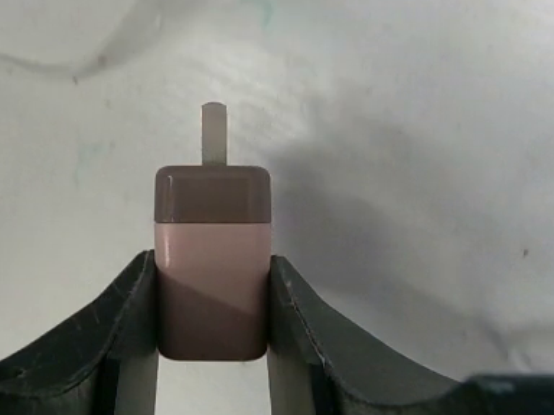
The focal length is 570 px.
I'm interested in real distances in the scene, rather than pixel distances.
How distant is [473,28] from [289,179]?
0.069 meters

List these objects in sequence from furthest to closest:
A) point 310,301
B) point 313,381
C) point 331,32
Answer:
point 331,32
point 310,301
point 313,381

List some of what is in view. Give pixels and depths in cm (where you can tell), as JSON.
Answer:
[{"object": "thin wire", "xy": [35, 67]}, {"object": "plug", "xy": [211, 264], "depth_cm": 12.7}]

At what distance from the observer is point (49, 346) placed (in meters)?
0.082

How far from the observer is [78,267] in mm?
230

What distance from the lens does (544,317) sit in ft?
0.534

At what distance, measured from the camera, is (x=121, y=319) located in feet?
0.307

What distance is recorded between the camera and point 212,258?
127 mm

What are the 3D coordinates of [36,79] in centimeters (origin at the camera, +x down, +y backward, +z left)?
(-5.2, -22.1, 9.7)

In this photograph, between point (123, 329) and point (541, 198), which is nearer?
point (123, 329)

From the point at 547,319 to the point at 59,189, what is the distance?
0.588ft

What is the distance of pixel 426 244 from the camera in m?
0.171

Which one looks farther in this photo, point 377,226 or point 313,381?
point 377,226

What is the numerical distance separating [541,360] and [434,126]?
0.072 m

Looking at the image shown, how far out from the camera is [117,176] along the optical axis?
0.213 m

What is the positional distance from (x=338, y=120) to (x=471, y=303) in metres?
0.066

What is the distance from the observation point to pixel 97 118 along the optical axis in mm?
212

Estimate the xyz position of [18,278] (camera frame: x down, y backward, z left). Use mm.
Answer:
(33, -247, 118)
